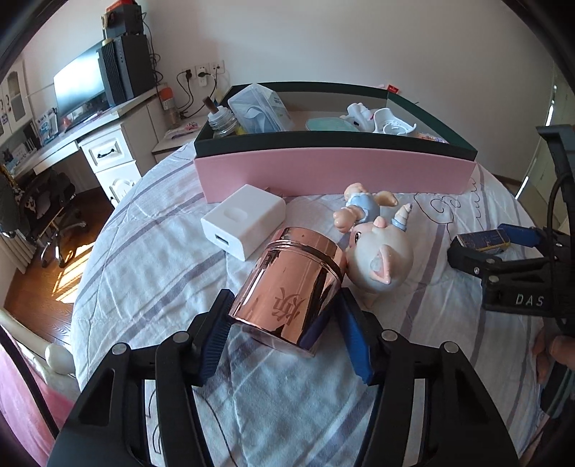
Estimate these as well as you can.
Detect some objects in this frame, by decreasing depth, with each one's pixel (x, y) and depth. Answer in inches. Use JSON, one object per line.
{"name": "white plastic toy", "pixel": [358, 115], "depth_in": 8.5}
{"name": "green round lid", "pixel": [329, 124], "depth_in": 8.0}
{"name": "clear plastic box", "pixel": [257, 108], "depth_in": 6.8}
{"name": "pink storage box", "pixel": [289, 172], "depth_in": 6.8}
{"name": "white charger adapter", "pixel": [240, 223], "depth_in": 5.6}

